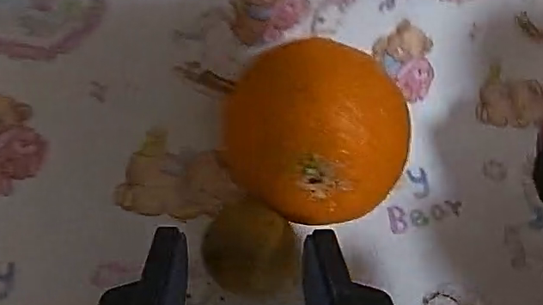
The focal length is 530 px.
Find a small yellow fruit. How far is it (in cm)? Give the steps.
Position in the image: (249, 259)
Endpoints: (212, 220), (289, 284)
Apparent size = sqrt((289 - 212)^2 + (284 - 220)^2) = 100 px
True size ≈ 2.6 cm
Distance from the camera = focal length * true size / apparent size = 530 * 2.6 / 100 = 13.8 cm
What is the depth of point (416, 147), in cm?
17.5
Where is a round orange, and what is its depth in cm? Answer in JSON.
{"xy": [318, 131], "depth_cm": 12.6}
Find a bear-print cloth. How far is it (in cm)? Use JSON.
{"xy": [36, 135], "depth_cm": 14.2}
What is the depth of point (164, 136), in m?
0.15
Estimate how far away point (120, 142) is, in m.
0.15
